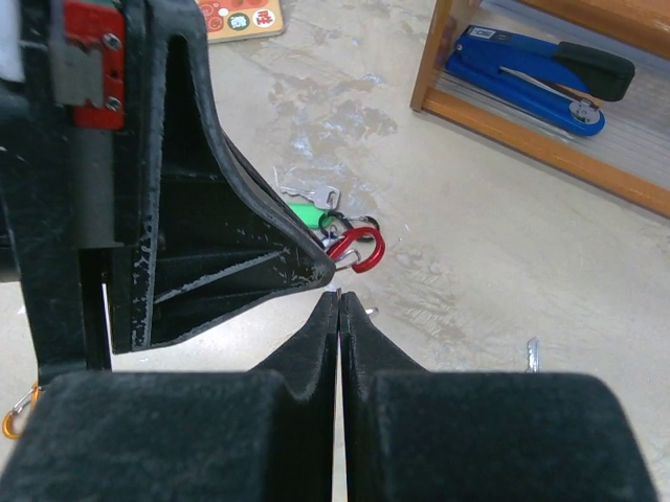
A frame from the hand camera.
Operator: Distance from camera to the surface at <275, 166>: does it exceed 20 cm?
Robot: Yes
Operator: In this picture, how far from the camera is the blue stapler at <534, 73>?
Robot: Depth: 35.5 cm.
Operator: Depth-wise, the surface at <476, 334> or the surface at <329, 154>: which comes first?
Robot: I'd say the surface at <476, 334>.
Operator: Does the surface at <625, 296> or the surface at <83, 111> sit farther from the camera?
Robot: It's the surface at <625, 296>.
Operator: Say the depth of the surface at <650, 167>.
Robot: I'd say 36.6 cm.
